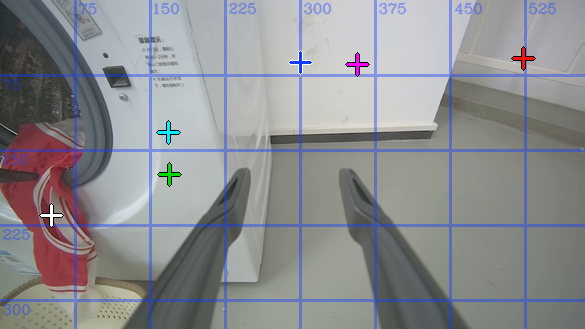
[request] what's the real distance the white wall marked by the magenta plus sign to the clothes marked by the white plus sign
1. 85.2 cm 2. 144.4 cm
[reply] 1.
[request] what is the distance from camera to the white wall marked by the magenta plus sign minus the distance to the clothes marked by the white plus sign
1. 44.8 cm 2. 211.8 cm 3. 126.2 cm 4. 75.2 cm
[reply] 1.
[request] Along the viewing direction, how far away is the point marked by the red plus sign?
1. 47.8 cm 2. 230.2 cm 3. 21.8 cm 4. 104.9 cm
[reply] 4.
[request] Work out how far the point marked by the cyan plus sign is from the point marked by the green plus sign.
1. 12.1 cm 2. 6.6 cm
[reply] 2.
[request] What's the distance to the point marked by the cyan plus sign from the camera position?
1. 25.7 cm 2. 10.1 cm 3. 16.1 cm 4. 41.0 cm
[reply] 1.
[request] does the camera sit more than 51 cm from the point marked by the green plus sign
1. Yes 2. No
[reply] 2.
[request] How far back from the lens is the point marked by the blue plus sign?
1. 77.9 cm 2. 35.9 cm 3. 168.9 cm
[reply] 1.
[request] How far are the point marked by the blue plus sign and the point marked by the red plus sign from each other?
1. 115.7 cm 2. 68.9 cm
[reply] 1.
